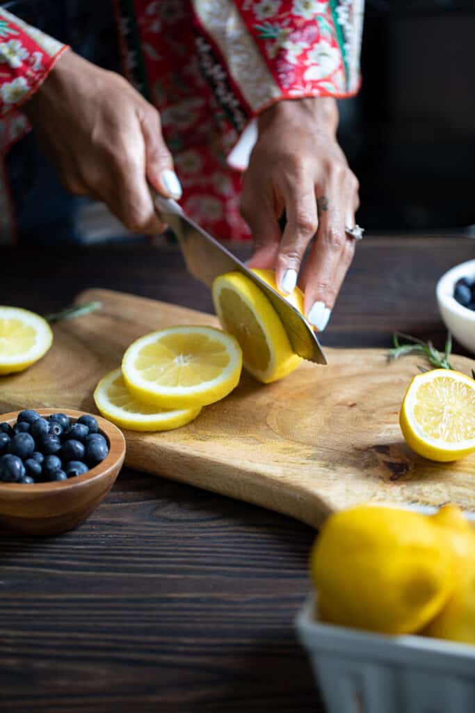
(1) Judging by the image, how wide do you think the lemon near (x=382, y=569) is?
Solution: 65 millimetres.
